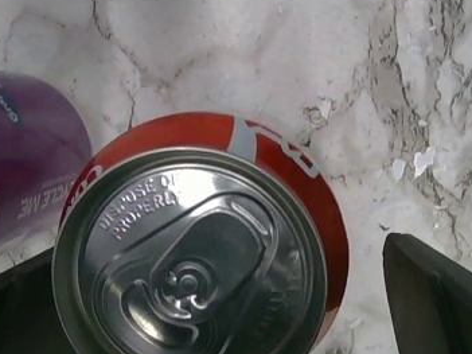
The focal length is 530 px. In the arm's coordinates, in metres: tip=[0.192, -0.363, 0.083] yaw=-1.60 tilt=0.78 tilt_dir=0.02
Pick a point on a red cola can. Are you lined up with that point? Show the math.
Red cola can: pixel (199, 267)
Where the gripper would land if it went straight down: (240, 246)
Error right in the image ≈ -0.003 m
Error up in the image ≈ 0.006 m, ignoring height (the point only appears below the landing spot because of the viewpoint)
Image right, in the arm's axes = (cos(yaw), sin(yaw)) = (cos(-1.60), sin(-1.60)) = (-0.029, -1.000)
Image up, in the arm's axes = (-sin(yaw), cos(yaw)) = (1.000, -0.029)
Move = error right × image right + error up × image up = -0.003 × (-0.029, -1.000) + 0.006 × (1.000, -0.029) = (0.006, 0.003) m
Target = tip + move = (0.192, -0.363) + (0.006, 0.003) = (0.198, -0.360) m
Length of the move = √(0.006² + 0.003²) = 0.007 m
Lined up (within 0.02 m)? 0.007 < 0.02, so yes
